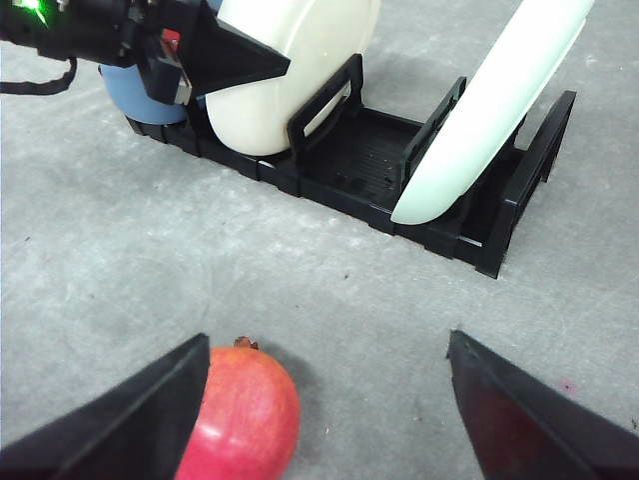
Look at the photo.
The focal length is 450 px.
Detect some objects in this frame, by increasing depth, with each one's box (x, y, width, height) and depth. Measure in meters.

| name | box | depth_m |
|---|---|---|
| red pomegranate | [176, 337, 125, 143] | 0.224 |
| white bowl | [207, 0, 174, 156] | 0.336 |
| black dish rack | [128, 55, 448, 223] | 0.411 |

